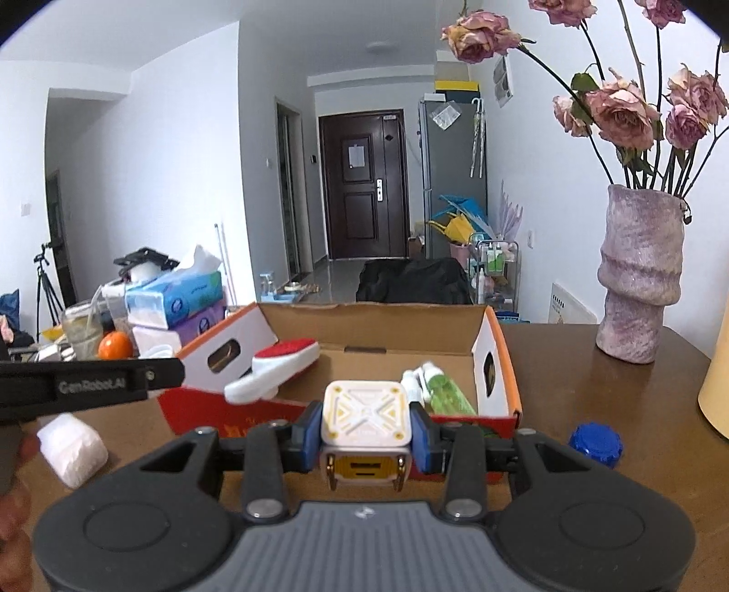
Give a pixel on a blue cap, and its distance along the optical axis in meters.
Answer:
(595,442), 0.238 meters

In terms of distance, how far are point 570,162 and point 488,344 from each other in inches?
44.67

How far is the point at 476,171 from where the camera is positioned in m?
2.63

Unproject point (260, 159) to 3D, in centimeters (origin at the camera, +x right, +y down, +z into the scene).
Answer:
(-98.3, -157.8, 276.3)

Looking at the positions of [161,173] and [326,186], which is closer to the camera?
[161,173]

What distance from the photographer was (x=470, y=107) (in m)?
2.38

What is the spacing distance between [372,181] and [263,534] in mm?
4861

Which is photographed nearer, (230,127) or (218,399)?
(218,399)

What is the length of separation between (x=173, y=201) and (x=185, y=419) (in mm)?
3035

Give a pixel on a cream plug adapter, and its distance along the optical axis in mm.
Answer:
[365,421], 124 mm

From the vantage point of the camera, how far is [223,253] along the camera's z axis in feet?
8.84

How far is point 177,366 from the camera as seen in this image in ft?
0.54

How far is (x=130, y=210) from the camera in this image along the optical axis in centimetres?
263.4

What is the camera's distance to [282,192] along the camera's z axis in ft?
11.36

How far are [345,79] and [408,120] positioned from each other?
1055 mm

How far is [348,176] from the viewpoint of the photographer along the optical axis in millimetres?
4444

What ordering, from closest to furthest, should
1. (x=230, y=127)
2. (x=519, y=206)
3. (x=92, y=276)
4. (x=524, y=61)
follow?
1. (x=524, y=61)
2. (x=519, y=206)
3. (x=230, y=127)
4. (x=92, y=276)

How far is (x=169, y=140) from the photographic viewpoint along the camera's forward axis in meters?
2.33

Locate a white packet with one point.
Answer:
[73, 449]

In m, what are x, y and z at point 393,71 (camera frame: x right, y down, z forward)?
(0.362, -3.375, 3.487)
